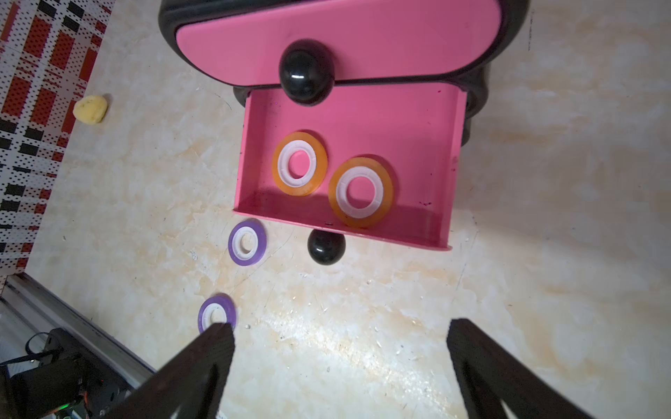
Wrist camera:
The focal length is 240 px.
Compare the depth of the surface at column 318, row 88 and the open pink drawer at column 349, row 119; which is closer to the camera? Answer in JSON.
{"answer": "surface at column 318, row 88"}
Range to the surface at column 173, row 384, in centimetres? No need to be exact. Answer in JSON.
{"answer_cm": 7}
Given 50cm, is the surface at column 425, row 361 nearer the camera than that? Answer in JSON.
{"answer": true}
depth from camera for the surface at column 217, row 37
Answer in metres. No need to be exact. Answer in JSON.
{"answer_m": 0.13}
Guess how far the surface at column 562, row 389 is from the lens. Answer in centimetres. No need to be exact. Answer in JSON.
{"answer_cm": 20}
